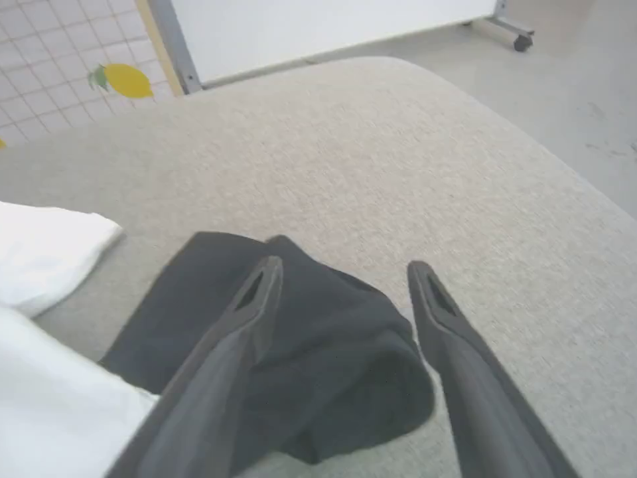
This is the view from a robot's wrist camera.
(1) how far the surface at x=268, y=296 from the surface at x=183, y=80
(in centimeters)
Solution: around 98.4 centimeters
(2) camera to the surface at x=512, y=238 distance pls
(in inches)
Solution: around 8.6 inches
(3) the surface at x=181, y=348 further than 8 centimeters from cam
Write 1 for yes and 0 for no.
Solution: 1
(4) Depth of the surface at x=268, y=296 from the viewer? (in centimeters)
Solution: around 9.2 centimeters
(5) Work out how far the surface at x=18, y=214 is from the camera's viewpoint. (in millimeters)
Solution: around 240 millimeters
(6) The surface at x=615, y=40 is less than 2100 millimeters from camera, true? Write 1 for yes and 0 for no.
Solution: 1
